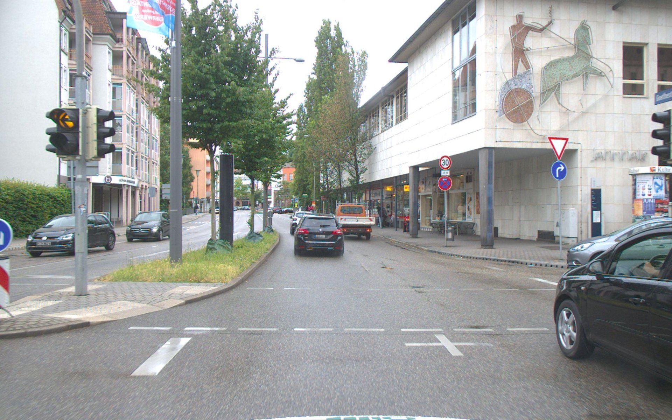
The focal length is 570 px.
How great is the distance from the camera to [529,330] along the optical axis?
7353 millimetres

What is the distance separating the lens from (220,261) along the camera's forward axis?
47.2 feet

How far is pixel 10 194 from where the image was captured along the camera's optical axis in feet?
94.8

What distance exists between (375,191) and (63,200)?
28560mm

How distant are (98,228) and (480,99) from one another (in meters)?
15.6

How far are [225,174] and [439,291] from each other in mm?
9530

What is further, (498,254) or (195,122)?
(498,254)

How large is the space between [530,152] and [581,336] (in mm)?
18857

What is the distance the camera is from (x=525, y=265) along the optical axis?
17.5 m

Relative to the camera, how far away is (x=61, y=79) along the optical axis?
143 ft

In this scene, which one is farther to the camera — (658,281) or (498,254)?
(498,254)

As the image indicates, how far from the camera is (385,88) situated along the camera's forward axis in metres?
39.9

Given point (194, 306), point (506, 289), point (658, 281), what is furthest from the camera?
point (506, 289)

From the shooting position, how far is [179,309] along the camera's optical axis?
8948 millimetres

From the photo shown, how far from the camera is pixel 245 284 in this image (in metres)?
12.3

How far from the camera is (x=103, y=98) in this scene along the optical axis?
1927 inches

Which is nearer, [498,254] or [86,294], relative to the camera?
[86,294]

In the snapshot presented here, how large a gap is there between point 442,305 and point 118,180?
45.6 metres

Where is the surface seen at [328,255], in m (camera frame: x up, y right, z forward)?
(-1.75, -0.50, 21.09)

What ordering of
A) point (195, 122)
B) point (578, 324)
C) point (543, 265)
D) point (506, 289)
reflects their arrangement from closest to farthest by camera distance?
point (578, 324) < point (506, 289) < point (195, 122) < point (543, 265)

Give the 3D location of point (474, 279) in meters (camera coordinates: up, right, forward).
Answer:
(-1.68, 3.19, 13.57)

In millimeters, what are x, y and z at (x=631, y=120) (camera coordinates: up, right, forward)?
(3376, 11865, 23133)

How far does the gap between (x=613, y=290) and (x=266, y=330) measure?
13.6ft
